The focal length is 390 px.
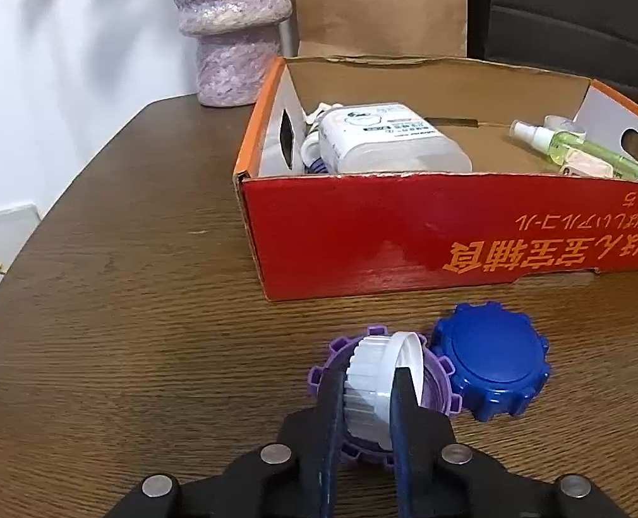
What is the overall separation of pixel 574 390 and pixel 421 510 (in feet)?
0.40

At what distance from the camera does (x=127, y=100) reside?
504 millimetres

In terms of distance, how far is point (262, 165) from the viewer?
0.17 metres

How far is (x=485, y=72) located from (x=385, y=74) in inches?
3.78

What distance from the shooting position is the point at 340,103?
1.112ft

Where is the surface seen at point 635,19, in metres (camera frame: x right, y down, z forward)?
(0.376, -0.310, 0.289)

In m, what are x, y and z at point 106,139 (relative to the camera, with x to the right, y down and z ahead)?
(-0.349, -0.195, 0.545)

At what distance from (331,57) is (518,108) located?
0.19m

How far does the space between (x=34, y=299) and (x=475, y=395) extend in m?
0.26

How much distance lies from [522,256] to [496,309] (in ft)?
0.12

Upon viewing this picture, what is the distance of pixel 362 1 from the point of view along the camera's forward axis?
0.37 meters

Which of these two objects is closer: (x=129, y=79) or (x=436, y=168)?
(x=436, y=168)

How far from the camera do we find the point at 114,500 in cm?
11.6

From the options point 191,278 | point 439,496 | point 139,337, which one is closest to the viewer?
point 439,496

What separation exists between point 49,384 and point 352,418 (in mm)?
158

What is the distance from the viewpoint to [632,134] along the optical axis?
255mm

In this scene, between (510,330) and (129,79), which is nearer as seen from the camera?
(510,330)

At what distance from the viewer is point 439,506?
2.38 inches

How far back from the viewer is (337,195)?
0.480ft

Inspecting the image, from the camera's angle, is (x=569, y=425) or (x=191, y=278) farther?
(x=191, y=278)

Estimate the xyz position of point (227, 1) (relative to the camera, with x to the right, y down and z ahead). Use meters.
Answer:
(-0.100, -0.259, 0.324)

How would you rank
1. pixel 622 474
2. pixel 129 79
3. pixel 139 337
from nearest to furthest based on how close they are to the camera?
pixel 622 474, pixel 139 337, pixel 129 79

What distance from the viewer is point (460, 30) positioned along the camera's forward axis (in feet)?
1.24
